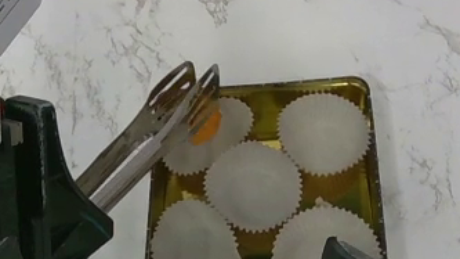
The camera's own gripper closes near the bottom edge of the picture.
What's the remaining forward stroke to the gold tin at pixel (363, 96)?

241 millimetres

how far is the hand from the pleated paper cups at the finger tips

282 millimetres

